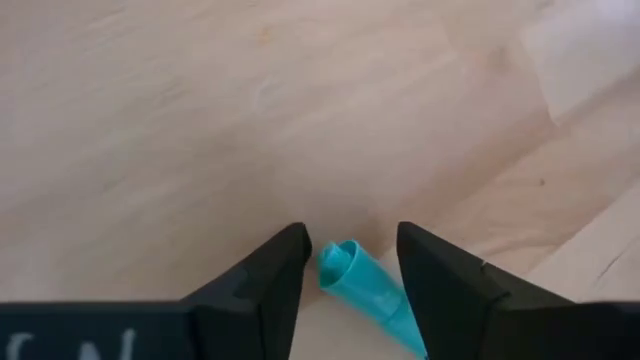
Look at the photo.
> Please determine how far apart the marker near (365, 288) and the spot at (170, 144) are.
A. 48 mm
B. 20 mm
C. 74 mm
D. 31 mm
C
> Please give distance of the spot at (189, 135) from the spot at (74, 205).
A. 23 mm
B. 38 mm
B
> From where this photo was taken, how far away is the spot at (622, 83)?
A. 141 mm
B. 554 mm
C. 280 mm
A
> Does the spot at (170, 144) lie beyond 59 mm of the camera?
A. No
B. Yes
B
> Work out how far the marker near (365, 288) is from the camera's viewpoint.
A. 27 mm
B. 52 mm
C. 101 mm
D. 14 mm
C
> Are the camera and the spot at (250, 32) separated by more than 49 mm?
A. Yes
B. No
A
> The spot at (189, 135): less than 70 mm from camera?
A. Yes
B. No
B
> Let me check the distance from the spot at (412, 231) to the spot at (250, 32).
A. 41 mm
B. 79 mm
B
